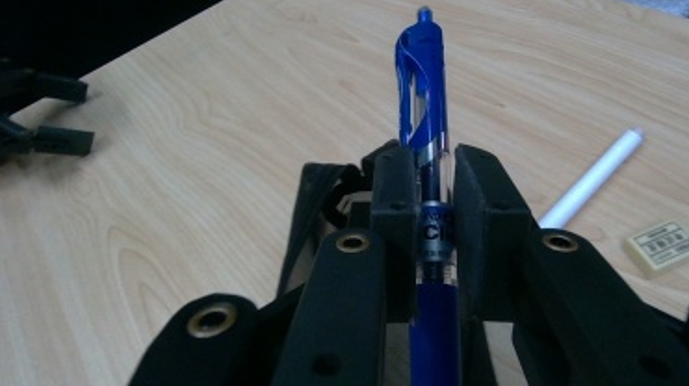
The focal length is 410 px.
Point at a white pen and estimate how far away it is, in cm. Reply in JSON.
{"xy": [595, 179], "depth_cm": 26.0}
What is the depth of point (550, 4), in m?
0.412
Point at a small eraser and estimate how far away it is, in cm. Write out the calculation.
Pixel: (665, 245)
Edges: (654, 226), (673, 264)
Apparent size = √((673 − 654)² + (264 − 226)²) = 42 px
True size ≈ 2.2 cm
Distance = focal length × true size / apparent size = 410 × 2.2 / 42 = 21.5 cm
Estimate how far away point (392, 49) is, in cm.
40.4
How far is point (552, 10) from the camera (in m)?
0.405
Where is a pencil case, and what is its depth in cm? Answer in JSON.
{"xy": [316, 206], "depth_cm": 20.5}
